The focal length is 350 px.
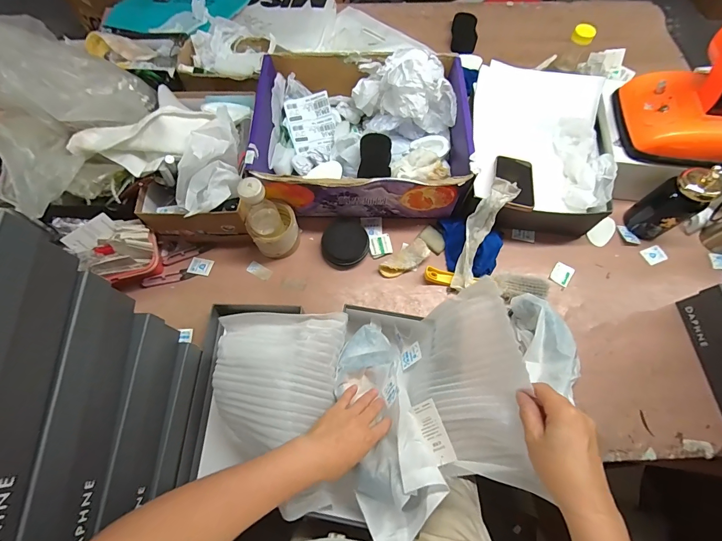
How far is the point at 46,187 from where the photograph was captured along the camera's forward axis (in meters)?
0.57

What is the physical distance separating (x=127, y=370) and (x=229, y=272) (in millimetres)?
291

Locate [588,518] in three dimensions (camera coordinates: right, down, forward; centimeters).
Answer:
(19.9, 21.7, 30.5)

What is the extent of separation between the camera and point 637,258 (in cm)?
70.7

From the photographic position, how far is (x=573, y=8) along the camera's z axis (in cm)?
101.0

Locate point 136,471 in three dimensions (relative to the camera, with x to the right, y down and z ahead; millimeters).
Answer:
(-278, 248, 433)

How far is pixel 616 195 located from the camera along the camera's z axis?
0.75 metres

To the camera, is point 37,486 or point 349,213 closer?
point 37,486

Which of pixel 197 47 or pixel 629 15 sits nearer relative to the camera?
pixel 197 47

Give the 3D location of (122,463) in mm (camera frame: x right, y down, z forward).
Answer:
(-280, 227, 411)

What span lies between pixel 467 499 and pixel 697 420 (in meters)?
0.41

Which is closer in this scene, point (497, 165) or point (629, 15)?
point (497, 165)

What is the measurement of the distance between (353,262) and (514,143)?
41.8 centimetres

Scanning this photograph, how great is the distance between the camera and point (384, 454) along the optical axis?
47.9 centimetres

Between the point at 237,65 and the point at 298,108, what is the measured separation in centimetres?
18.5

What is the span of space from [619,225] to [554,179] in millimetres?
177

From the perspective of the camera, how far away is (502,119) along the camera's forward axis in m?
0.74

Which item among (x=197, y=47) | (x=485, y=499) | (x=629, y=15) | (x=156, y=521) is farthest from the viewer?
(x=485, y=499)

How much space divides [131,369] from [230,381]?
129 mm

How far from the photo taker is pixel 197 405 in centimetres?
56.9

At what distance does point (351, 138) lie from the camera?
72.1cm

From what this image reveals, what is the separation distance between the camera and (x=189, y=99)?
74.7 centimetres

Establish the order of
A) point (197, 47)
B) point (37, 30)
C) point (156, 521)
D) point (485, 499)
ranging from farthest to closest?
point (485, 499), point (197, 47), point (37, 30), point (156, 521)
